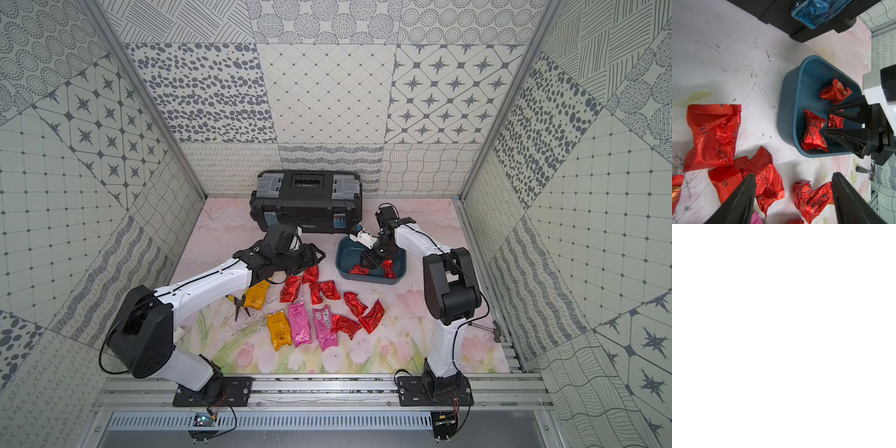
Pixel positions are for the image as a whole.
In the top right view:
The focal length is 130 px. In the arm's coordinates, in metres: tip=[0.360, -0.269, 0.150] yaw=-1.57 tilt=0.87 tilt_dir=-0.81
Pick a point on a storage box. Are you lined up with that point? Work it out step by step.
Storage box: pixel (792, 108)
Where the gripper would land, going straight down: (737, 150)
Error right in the picture ≈ 0.058 m
Error up in the picture ≈ 0.059 m
Picture right, in the arm's axes = (cos(yaw), sin(yaw)) = (cos(-1.57), sin(-1.57)) = (0.001, -1.000)
Picture up, in the arm's axes = (-sin(yaw), cos(yaw)) = (1.000, 0.001)
Move = error right · picture right + error up · picture up = 0.058 · (0.001, -1.000) + 0.059 · (1.000, 0.001) = (0.059, -0.058) m
Goal = tip + move = (0.360, -0.269) + (0.059, -0.058) = (0.419, -0.327) m
Distance to move = √(0.059² + (-0.058)²) = 0.083 m
Lined up (within 0.02 m)? 0.083 ≥ 0.02, so no
